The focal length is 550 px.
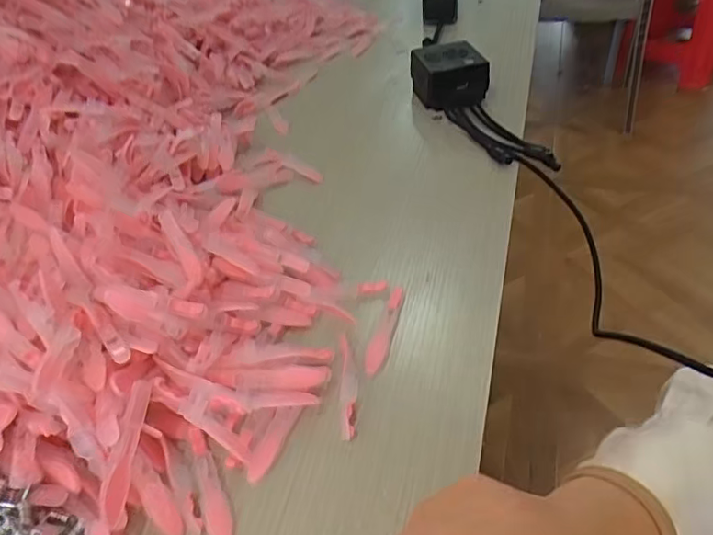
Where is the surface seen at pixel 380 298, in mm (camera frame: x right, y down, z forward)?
(19, 24, 424)

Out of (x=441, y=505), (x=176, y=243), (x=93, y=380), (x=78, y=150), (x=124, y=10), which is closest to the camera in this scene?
(x=441, y=505)

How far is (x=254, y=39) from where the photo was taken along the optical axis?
82.7cm

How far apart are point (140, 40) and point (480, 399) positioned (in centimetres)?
60.7

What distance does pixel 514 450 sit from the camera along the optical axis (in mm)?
1165

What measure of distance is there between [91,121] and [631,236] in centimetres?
144.0

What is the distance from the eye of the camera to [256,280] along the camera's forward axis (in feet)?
1.394

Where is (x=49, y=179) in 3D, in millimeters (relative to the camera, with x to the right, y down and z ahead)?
(-274, -78, 497)

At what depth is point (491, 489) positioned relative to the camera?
0.206 metres

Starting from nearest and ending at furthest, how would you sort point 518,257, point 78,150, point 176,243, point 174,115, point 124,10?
point 176,243 < point 78,150 < point 174,115 < point 124,10 < point 518,257

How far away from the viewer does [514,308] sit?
1.368m

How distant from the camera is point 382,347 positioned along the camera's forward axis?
0.391 metres

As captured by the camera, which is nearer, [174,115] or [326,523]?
[326,523]

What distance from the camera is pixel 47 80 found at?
582 millimetres

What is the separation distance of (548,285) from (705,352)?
38.3cm

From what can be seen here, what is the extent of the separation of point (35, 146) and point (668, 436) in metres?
0.563

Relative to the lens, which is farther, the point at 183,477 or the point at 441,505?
the point at 183,477

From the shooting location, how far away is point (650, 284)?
1.401 meters

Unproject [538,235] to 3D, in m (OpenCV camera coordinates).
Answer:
(0.490, -0.085, 1.482)

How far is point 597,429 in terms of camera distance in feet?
3.791

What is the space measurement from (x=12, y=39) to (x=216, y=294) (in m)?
0.384

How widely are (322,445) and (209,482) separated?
0.068 m

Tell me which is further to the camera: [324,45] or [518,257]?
[518,257]
